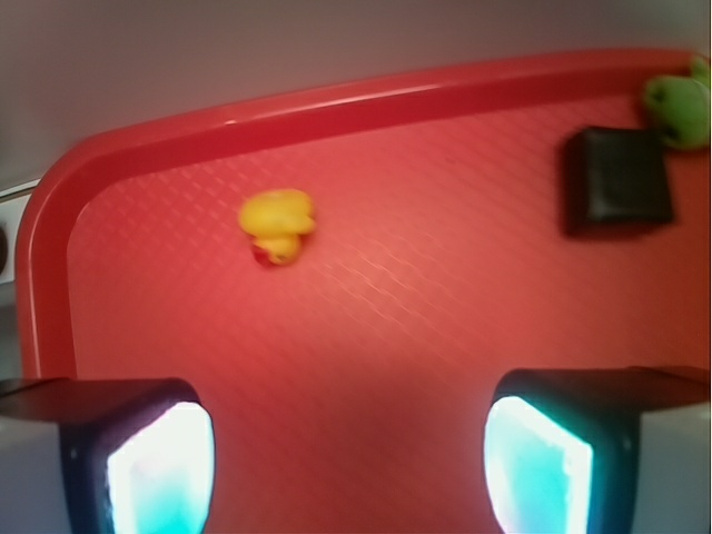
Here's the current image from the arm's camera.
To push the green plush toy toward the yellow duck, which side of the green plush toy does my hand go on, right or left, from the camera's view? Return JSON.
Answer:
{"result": "right"}
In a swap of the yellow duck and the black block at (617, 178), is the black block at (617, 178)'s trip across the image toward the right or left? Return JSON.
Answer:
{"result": "left"}
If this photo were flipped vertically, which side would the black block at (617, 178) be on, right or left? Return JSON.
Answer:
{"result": "right"}
